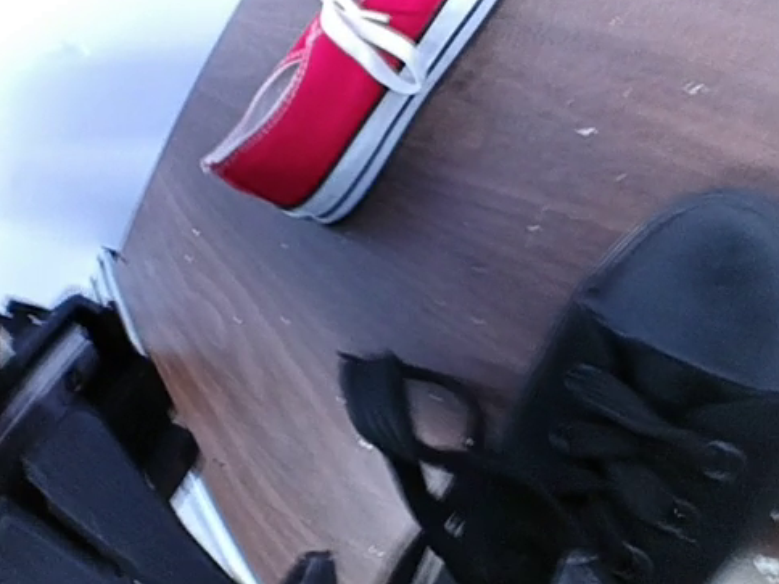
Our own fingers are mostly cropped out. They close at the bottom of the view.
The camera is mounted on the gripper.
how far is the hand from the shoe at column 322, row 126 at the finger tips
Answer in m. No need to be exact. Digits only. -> 0.22
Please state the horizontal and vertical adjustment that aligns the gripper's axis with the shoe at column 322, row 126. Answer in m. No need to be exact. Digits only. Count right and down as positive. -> (-0.06, -0.06)
